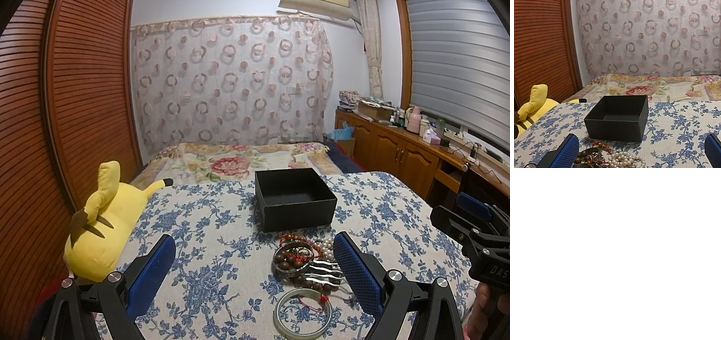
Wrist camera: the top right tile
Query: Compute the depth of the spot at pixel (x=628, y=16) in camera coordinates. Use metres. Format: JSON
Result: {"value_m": 2.078}
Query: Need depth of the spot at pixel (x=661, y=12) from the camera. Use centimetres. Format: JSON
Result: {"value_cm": 193.0}
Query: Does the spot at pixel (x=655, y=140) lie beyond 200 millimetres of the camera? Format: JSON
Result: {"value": true}
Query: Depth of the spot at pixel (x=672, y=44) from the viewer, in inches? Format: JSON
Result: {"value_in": 79.9}
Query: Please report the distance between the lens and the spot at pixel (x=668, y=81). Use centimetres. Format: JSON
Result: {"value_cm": 141.1}
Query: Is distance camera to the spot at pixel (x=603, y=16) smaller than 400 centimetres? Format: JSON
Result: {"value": true}
